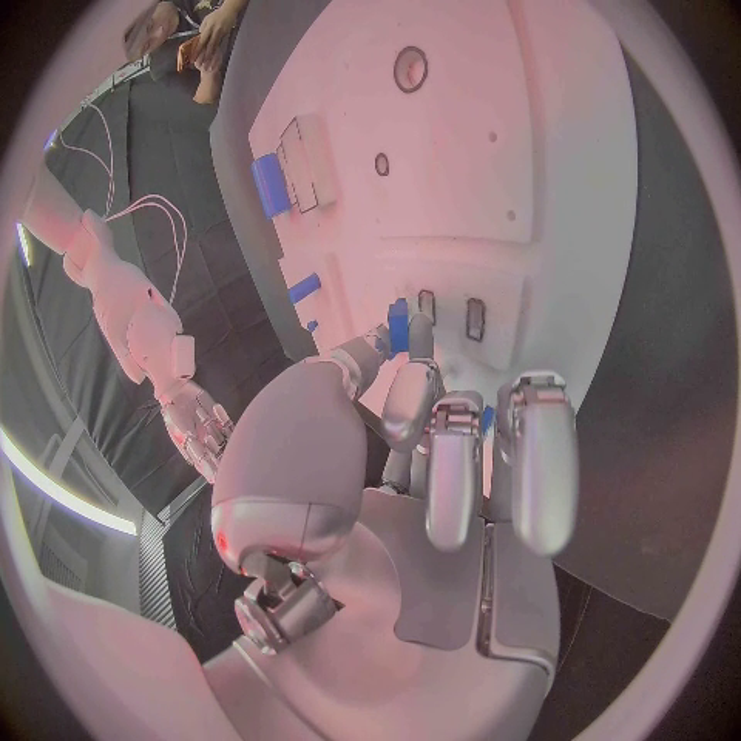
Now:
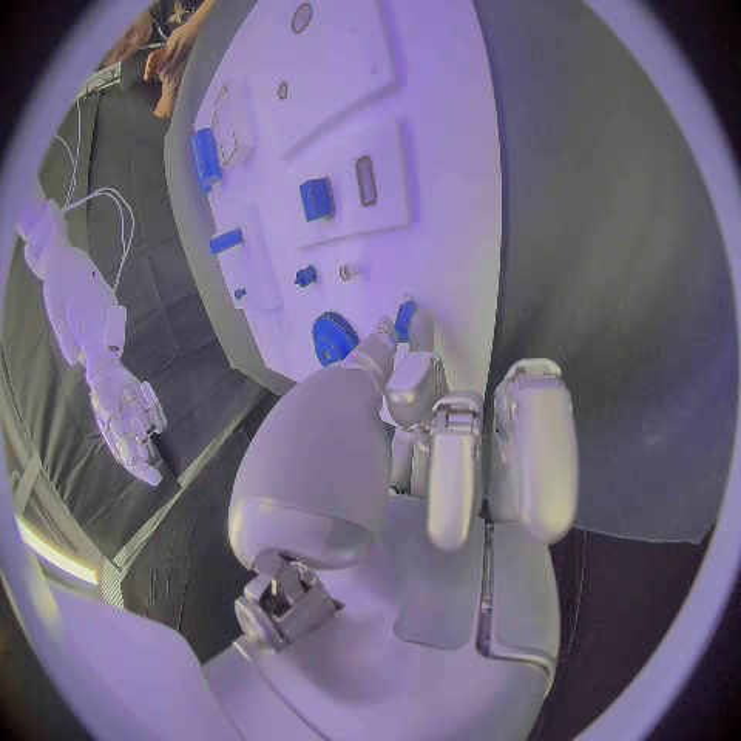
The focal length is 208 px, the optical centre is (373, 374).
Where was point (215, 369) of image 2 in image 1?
[265, 346]
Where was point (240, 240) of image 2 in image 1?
[316, 286]
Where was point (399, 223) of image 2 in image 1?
[500, 369]
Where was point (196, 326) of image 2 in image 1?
[248, 306]
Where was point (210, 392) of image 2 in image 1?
[260, 367]
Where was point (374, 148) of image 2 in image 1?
[492, 297]
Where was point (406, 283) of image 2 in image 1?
[492, 401]
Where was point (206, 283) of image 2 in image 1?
[264, 282]
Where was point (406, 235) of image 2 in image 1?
[502, 373]
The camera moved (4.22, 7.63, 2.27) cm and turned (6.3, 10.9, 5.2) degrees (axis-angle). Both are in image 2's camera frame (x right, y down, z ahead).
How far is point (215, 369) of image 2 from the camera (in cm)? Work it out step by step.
Same point in image 1: (265, 346)
Lens distortion: too large to triangulate
Estimated depth ≈ 101.4 cm
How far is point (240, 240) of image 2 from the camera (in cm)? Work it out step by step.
Same point in image 1: (316, 286)
Lens distortion: too large to triangulate
Estimated depth ≈ 19.3 cm
